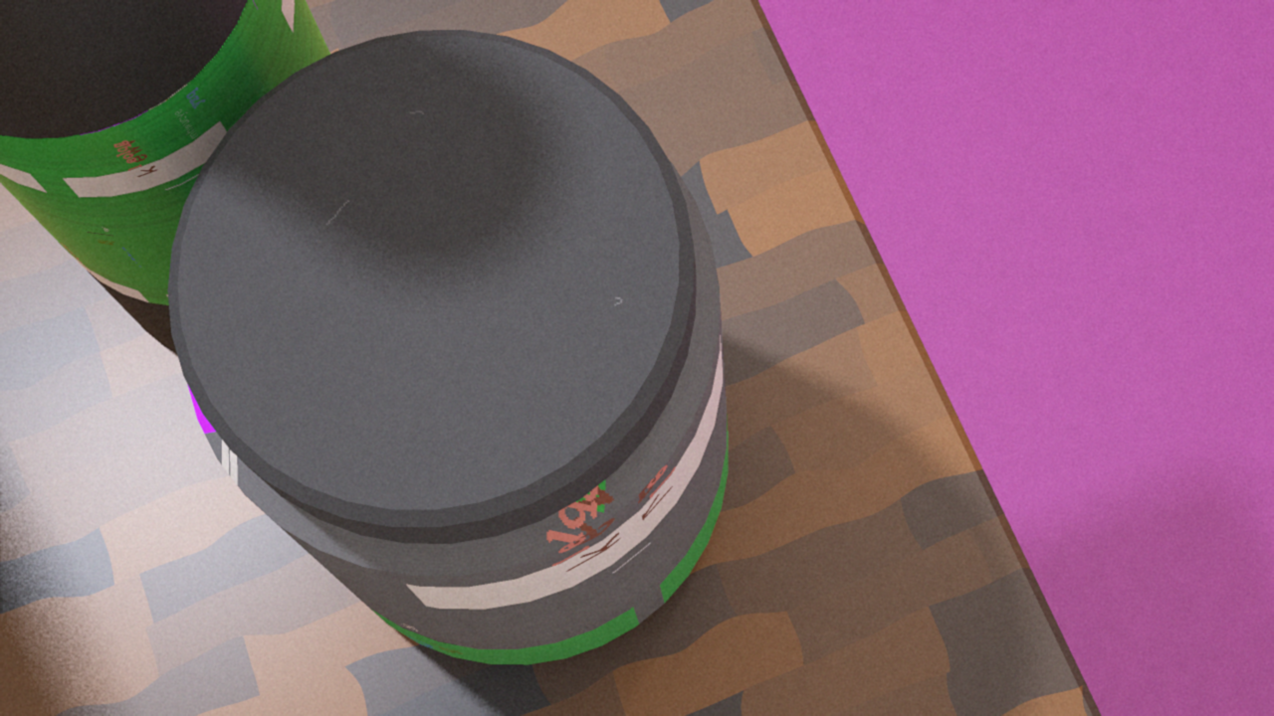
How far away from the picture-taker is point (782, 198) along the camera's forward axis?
39.3 centimetres

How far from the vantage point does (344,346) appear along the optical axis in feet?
0.882

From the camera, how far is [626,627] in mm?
359

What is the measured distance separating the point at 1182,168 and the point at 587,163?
3.160 feet

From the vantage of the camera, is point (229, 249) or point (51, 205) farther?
point (51, 205)

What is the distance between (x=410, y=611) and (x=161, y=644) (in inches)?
3.23

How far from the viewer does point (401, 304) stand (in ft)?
0.886

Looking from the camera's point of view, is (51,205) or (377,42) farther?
(51,205)

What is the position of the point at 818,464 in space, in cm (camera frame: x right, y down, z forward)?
(3.6, 2.1, 37.6)

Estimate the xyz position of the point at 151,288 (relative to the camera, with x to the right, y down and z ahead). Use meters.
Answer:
(-0.087, -0.012, 0.343)

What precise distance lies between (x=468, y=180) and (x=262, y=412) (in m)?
0.044

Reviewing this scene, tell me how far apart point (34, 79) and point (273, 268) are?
0.041 metres

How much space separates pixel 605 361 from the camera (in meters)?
0.266

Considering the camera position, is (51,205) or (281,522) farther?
(51,205)

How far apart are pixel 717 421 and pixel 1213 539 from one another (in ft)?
2.801

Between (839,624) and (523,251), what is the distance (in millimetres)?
128

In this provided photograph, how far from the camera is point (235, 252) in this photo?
0.274 metres

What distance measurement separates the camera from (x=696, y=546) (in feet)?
1.162

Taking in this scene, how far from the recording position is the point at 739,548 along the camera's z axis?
1.221 feet

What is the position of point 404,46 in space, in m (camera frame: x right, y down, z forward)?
(-0.034, -0.046, 0.282)

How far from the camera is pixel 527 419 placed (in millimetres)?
264
